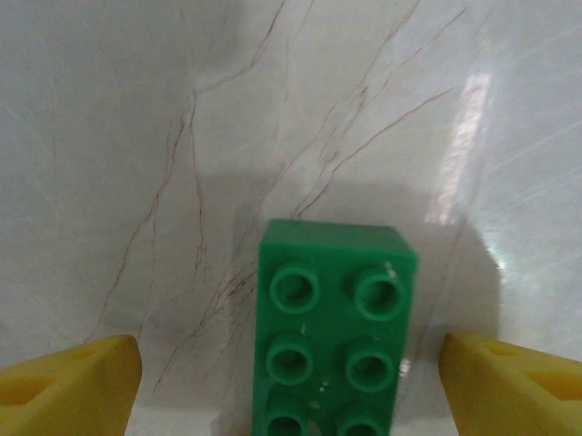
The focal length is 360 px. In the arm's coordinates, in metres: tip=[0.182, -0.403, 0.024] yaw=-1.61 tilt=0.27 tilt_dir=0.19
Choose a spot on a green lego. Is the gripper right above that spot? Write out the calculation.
Green lego: at (334, 299)
Going straight down, the gripper lands at: (289, 354)
Offset right in the image ≈ 0.010 m
Offset up in the image ≈ 0.023 m
Image right, in the arm's axes = (cos(yaw), sin(yaw)) = (cos(-1.61), sin(-1.61)) = (-0.039, -0.999)
Image up, in the arm's axes = (-sin(yaw), cos(yaw)) = (0.999, -0.039)
Move = offset right × image right + offset up × image up = 0.010 × (-0.039, -0.999) + 0.023 × (0.999, -0.039) = (0.023, -0.011) m
Target = tip + move = (0.182, -0.403) + (0.023, -0.011) = (0.205, -0.414) m
Distance to move = √(0.023² + (-0.011)²) = 0.025 m
Lined up (within 0.02 m)? 0.025 ≥ 0.02, so no
